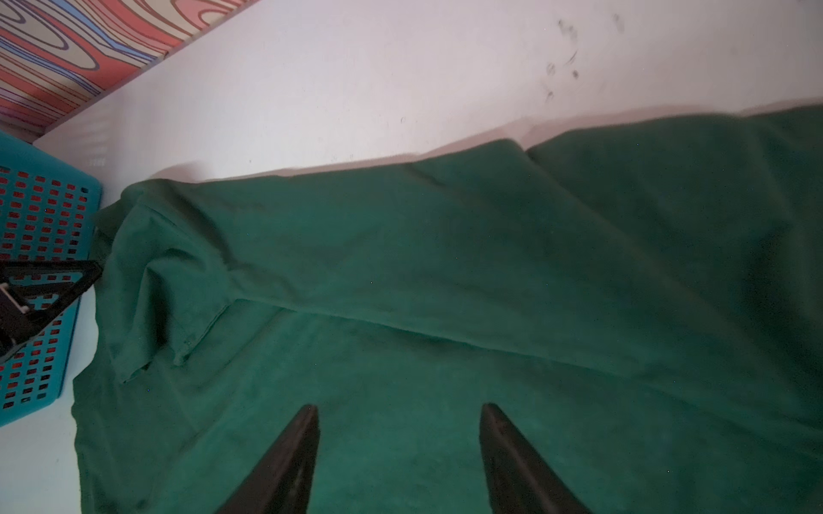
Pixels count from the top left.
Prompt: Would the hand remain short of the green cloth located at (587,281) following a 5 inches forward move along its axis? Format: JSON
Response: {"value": false}

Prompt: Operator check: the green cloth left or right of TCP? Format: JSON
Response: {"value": "right"}

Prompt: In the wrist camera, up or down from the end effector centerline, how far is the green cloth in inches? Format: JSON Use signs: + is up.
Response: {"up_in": 0.4}

